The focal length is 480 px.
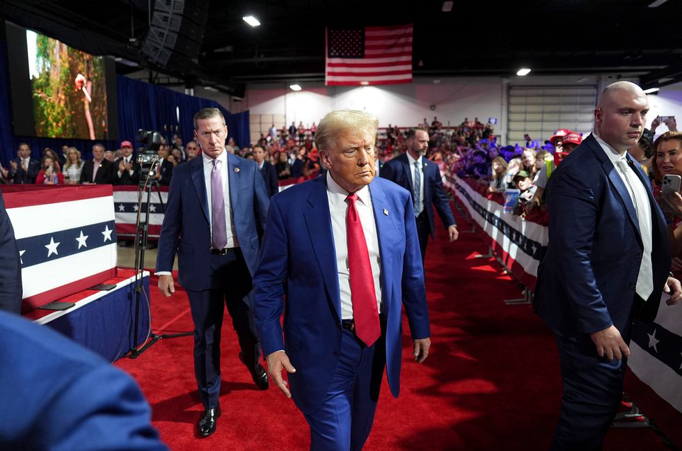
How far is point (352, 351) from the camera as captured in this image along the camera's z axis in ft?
5.84

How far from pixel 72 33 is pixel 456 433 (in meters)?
13.7

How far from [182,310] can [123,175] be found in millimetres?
5213

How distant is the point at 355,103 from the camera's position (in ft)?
80.9

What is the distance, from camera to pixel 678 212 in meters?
2.04

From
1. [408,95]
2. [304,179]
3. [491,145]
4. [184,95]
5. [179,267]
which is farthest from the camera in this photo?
[408,95]

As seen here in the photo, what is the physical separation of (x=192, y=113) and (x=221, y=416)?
1995 cm

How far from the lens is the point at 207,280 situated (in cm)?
285

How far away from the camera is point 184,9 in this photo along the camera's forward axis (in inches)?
335

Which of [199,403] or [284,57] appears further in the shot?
[284,57]

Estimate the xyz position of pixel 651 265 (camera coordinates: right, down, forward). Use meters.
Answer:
(1.23, 0.16, 1.90)

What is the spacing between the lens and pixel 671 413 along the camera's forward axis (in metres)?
2.39

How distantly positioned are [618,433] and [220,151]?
2.87 m

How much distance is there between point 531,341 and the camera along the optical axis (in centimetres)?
423

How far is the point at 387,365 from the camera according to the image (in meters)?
1.82

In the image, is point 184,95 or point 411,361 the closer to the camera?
point 411,361

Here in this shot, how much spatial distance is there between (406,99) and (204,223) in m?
23.2

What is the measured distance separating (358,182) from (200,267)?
1.51 m

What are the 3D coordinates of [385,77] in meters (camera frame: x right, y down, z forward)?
(1.15, -3.84, 12.43)

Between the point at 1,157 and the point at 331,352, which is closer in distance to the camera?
the point at 331,352

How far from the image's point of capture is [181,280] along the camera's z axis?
2.90m

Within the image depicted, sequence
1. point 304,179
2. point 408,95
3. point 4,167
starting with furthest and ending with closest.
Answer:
point 408,95 → point 4,167 → point 304,179

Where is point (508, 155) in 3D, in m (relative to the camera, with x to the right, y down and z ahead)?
(2.93, -1.23, 8.39)
